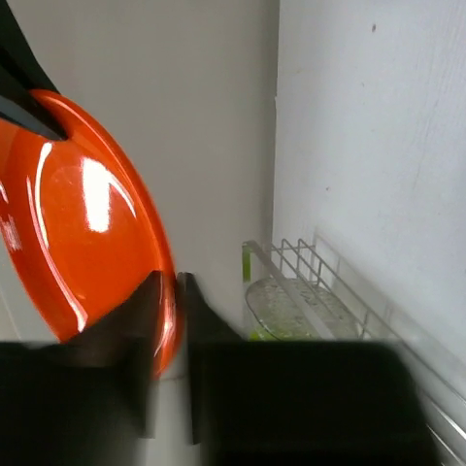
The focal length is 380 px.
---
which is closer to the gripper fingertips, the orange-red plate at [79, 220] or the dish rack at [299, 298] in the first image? the orange-red plate
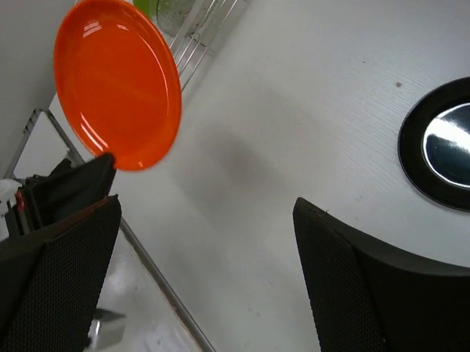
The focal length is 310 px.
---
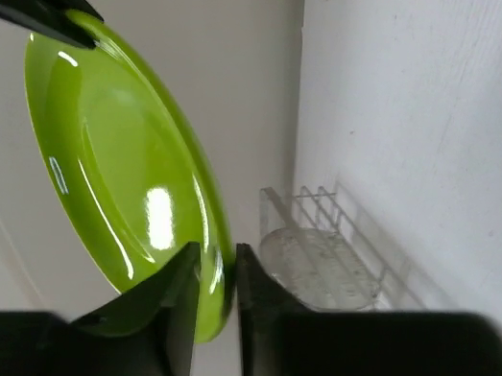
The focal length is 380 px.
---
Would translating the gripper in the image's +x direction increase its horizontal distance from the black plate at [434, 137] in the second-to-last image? no
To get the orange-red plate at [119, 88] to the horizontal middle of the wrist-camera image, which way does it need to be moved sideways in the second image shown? right
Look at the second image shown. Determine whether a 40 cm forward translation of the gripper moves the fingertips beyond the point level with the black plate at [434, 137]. yes
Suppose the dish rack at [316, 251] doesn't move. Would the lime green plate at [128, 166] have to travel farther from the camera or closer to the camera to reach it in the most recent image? farther
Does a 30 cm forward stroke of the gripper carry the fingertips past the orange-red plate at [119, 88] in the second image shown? yes
